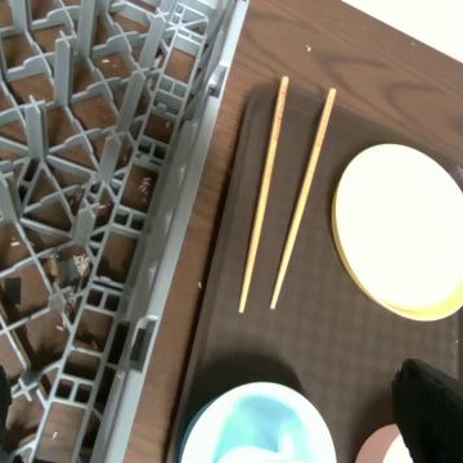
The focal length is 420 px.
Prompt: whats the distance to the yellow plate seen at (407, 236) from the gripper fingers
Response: I estimate 16.2 in.

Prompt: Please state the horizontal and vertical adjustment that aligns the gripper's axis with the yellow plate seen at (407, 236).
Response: It's 8.6 in right and 5.0 in down.

